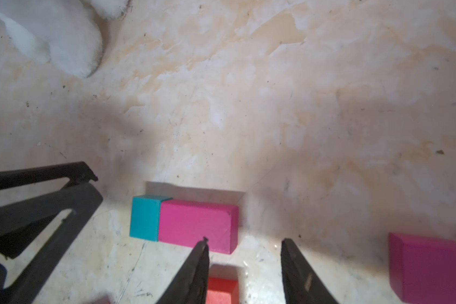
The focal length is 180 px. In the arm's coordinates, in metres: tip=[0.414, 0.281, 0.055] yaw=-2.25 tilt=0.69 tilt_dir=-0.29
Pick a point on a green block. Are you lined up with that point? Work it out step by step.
Green block: at (146, 203)
Going straight down, the gripper lands at: (259, 236)
Gap right in the image ≈ -0.090 m
Gap up in the image ≈ 0.020 m
Image right, in the arm's axes = (cos(yaw), sin(yaw)) = (cos(-2.25), sin(-2.25)) = (-0.628, -0.778)
Image up, in the arm's axes = (-sin(yaw), cos(yaw)) = (0.778, -0.628)
Move = gap right × image right + gap up × image up = -0.090 × (-0.628, -0.778) + 0.020 × (0.778, -0.628) = (0.072, 0.057) m
New position = tip + move = (0.414, 0.281) + (0.072, 0.057) = (0.486, 0.338) m
Length of the move = √(0.072² + 0.057²) = 0.092 m
Lined up (within 0.02 m)? 0.092 ≥ 0.02, so no
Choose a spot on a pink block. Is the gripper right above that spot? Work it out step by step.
Pink block: at (432, 266)
Going straight down, the gripper lands at: (259, 236)
Gap right in the image ≈ 0.091 m
Gap up in the image ≈ -0.003 m
Image right, in the arm's axes = (cos(yaw), sin(yaw)) = (cos(-2.25), sin(-2.25)) = (-0.628, -0.778)
Image up, in the arm's axes = (-sin(yaw), cos(yaw)) = (0.778, -0.628)
Move = gap right × image right + gap up × image up = 0.091 × (-0.628, -0.778) + (-0.003) × (0.778, -0.628) = (-0.059, -0.069) m
New position = tip + move = (0.414, 0.281) + (-0.059, -0.069) = (0.355, 0.212) m
Length of the move = √((-0.059)² + (-0.069)²) = 0.091 m
Lined up (within 0.02 m)? 0.091 ≥ 0.02, so no
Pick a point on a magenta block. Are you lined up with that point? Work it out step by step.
Magenta block: at (190, 221)
Going straight down, the gripper lands at: (259, 236)
Gap right in the image ≈ -0.047 m
Gap up in the image ≈ 0.009 m
Image right, in the arm's axes = (cos(yaw), sin(yaw)) = (cos(-2.25), sin(-2.25)) = (-0.628, -0.778)
Image up, in the arm's axes = (-sin(yaw), cos(yaw)) = (0.778, -0.628)
Move = gap right × image right + gap up × image up = -0.047 × (-0.628, -0.778) + 0.009 × (0.778, -0.628) = (0.037, 0.031) m
New position = tip + move = (0.414, 0.281) + (0.037, 0.031) = (0.451, 0.312) m
Length of the move = √(0.037² + 0.031²) = 0.048 m
Lined up (within 0.02 m)? 0.048 ≥ 0.02, so no
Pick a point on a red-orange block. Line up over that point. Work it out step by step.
Red-orange block: at (223, 288)
Going straight down, the gripper lands at: (259, 236)
Gap right in the image ≈ -0.023 m
Gap up in the image ≈ -0.032 m
Image right, in the arm's axes = (cos(yaw), sin(yaw)) = (cos(-2.25), sin(-2.25)) = (-0.628, -0.778)
Image up, in the arm's axes = (-sin(yaw), cos(yaw)) = (0.778, -0.628)
Move = gap right × image right + gap up × image up = -0.023 × (-0.628, -0.778) + (-0.032) × (0.778, -0.628) = (-0.010, 0.038) m
New position = tip + move = (0.414, 0.281) + (-0.010, 0.038) = (0.404, 0.319) m
Length of the move = √((-0.010)² + 0.038²) = 0.039 m
Lined up to begin with (within 0.02 m)? 0.039 ≥ 0.02, so no
